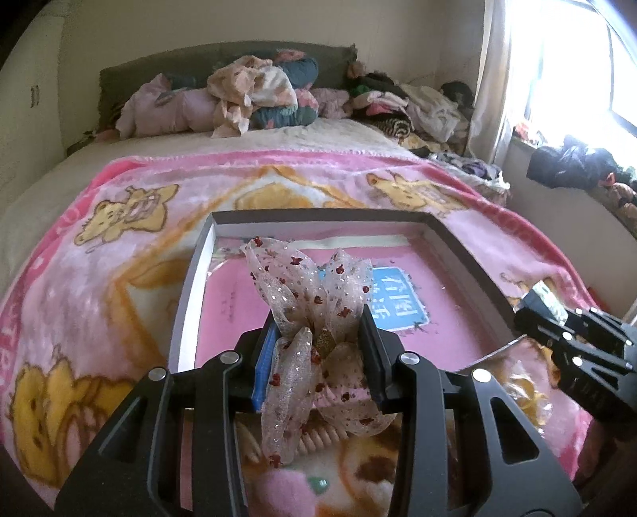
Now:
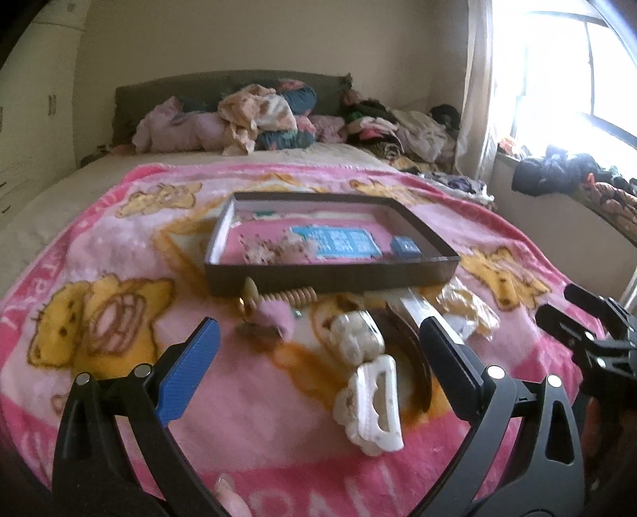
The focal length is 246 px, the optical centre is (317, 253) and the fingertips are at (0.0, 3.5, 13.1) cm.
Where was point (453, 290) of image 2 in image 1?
[515, 382]
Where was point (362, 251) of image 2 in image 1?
[402, 317]
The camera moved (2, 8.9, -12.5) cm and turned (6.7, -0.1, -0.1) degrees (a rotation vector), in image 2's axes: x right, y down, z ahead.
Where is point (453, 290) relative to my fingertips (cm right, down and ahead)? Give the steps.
Match in image 1: (515, 382)
Lens distortion: too large to triangulate
Estimated depth ≈ 25.5 cm
Right of the camera ≈ 16.0 cm
Down from the camera ≈ 4.4 cm
From the fingertips = (right, down, depth) - fingertips = (16.0, 4.4, 25.5) - (0.0, 3.5, 13.1) = (16.0, 0.9, 12.4) cm
Between the fingers? no
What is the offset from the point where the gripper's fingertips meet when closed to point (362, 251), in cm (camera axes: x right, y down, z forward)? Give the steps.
Match in image 1: (402, 317)
Lens distortion: small
Without the rotation = (402, 317) rotated by (-6.7, 0.1, 0.1) degrees = (406, 349)
Disparity in y = 349 - 251 = 98 px
Pixels from centre = 349 - 253 = 96 px
Depth = (focal length * move down - pixels from centre * move ahead) / disparity = (246 * 8.9 - 96 * (-12.5)) / 98 = (2189.4 - (-1200)) / 98 = 3389.4 / 98 = 34.6 cm
Right of the camera = (x - centre x) * depth / focal length = (362 - 317) * 34.6 / 246 = 6.3 cm
Down from the camera = (y - centre y) * depth / focal length = (251 - 253) * 34.6 / 246 = -0.3 cm
From the fingertips = (right, down, depth) - fingertips = (6.3, -0.3, 34.6) - (0.0, 3.5, 13.1) = (6.3, -3.8, 21.5) cm
Between the fingers? no
